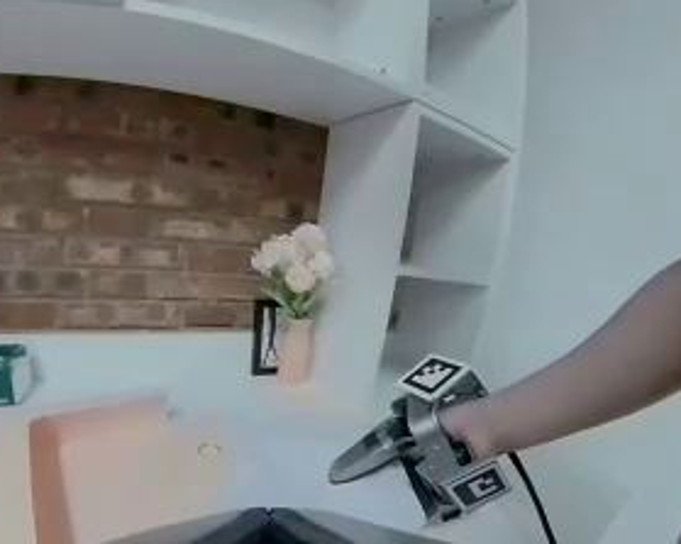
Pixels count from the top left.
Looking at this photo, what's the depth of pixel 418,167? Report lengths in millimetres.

Approximately 892 mm.

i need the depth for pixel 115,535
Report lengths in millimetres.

235 mm from the camera.

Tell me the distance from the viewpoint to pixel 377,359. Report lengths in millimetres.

Approximately 583 mm.

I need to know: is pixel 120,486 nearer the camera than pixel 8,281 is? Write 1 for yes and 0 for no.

1

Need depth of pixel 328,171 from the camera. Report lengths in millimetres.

The depth is 716 mm.

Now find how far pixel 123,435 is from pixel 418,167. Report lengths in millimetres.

Estimated: 826 mm.

